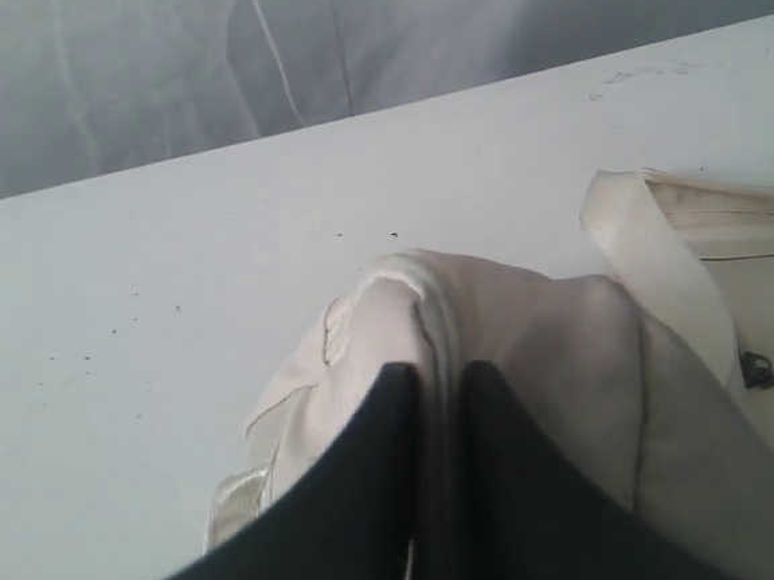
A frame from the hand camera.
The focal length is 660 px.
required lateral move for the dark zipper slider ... right
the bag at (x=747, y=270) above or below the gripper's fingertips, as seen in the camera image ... above
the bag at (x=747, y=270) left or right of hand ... right
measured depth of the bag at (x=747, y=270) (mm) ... 328
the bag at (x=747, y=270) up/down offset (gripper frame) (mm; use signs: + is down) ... 60
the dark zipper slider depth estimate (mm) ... 295
